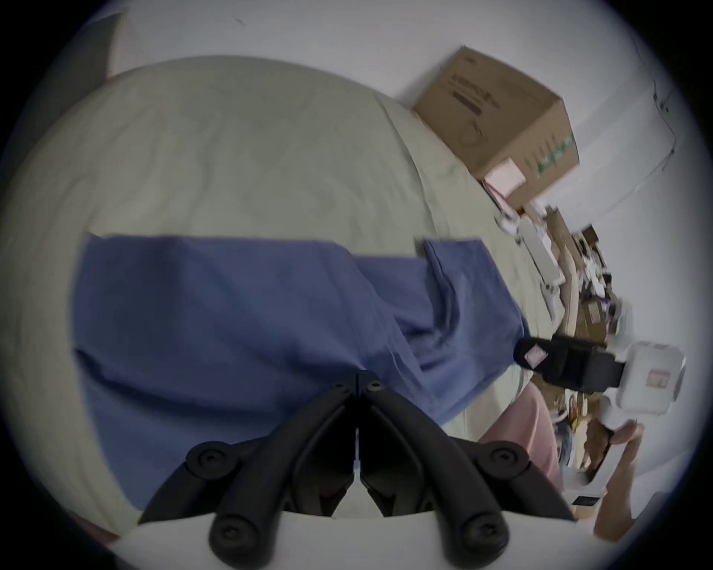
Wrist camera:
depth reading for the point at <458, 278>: 20.5 cm
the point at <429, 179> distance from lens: 31.2 cm
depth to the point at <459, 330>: 17.8 cm
